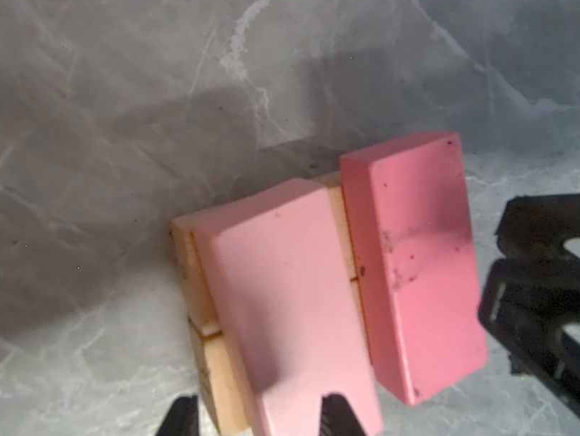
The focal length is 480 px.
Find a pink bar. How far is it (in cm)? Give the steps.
Position in the image: (266, 239)
Endpoints: (235, 352), (358, 316)
Size in the image = sqrt((358 - 235)^2 + (352 - 316)^2) = 128 px
Real size: about 3.0 cm
Distance from the camera = focal length * real size / size in the image = 480 * 3.0 / 128 = 11.2 cm
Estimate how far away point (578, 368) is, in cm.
9.4
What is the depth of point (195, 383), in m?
0.130
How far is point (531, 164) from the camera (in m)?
0.177
